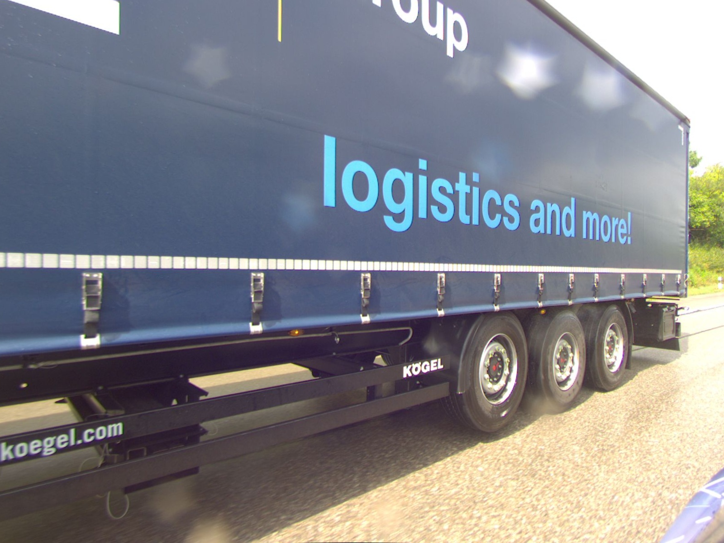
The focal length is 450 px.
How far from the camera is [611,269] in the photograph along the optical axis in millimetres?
5267

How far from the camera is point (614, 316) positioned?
5.44 m

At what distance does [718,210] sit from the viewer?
54.1m

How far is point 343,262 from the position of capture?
2.54 m

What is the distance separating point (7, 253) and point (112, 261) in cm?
34

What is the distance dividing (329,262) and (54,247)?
4.12 ft

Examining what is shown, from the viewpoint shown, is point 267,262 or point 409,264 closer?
point 267,262

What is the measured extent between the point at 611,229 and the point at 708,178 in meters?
66.6

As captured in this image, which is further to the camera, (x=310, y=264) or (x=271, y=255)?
(x=310, y=264)

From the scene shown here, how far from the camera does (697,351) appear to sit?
8137 millimetres

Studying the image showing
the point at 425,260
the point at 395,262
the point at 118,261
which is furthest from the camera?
the point at 425,260

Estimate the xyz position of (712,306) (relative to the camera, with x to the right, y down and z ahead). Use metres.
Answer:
(13.88, 1.31, 18.09)

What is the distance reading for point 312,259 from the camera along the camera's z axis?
2.41 metres

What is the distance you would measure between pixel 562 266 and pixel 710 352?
5503mm

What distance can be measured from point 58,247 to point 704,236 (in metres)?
74.0

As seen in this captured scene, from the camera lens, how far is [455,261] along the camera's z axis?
324cm

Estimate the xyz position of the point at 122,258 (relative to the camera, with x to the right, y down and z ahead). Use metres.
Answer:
(-0.95, -0.05, 1.77)

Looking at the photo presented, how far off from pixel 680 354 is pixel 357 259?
7.63 metres

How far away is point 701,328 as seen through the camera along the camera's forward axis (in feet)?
36.9

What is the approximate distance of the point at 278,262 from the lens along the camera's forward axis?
2.26 m

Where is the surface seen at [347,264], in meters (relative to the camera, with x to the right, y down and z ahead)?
(-0.08, -0.04, 2.56)

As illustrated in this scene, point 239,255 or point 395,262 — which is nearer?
point 239,255

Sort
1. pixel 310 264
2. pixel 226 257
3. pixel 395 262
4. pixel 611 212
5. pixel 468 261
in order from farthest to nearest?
pixel 611 212 > pixel 468 261 > pixel 395 262 > pixel 310 264 > pixel 226 257
